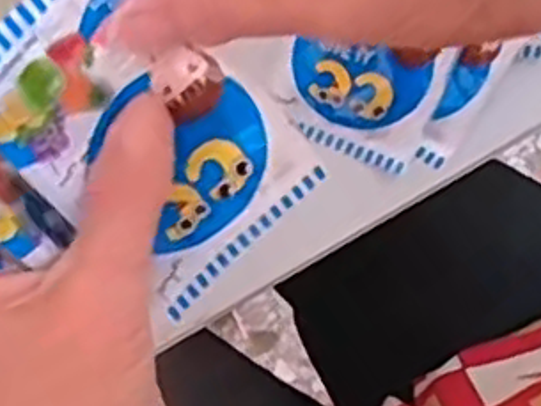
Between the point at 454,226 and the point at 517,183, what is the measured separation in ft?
0.15

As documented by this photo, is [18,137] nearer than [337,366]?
Yes

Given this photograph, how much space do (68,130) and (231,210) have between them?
0.192ft

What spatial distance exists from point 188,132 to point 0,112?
0.06 meters

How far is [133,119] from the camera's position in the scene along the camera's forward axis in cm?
26.1

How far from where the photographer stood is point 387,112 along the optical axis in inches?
16.01

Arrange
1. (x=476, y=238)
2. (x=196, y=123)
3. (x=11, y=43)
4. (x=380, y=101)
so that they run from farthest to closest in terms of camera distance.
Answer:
1. (x=476, y=238)
2. (x=380, y=101)
3. (x=196, y=123)
4. (x=11, y=43)

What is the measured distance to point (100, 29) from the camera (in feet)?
0.83

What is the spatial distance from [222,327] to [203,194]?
797mm

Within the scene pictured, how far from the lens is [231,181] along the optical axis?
289 mm

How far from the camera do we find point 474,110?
41.3 cm

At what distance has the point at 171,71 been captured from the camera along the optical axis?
272 millimetres

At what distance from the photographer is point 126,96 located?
0.27 m

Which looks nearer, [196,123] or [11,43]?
[11,43]

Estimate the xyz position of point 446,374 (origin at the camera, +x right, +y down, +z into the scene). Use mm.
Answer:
(81, 80, 473)

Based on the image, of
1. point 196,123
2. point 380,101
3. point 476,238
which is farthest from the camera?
point 476,238

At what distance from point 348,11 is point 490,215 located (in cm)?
33.9

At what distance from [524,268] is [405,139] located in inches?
7.09

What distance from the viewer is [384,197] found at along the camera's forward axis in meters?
0.41

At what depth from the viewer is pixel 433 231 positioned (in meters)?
0.56

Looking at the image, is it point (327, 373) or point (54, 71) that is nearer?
point (54, 71)

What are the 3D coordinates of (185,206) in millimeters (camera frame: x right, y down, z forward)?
(-25, 1, 288)

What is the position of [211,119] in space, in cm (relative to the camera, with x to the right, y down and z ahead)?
(-1.7, -2.4, 28.1)
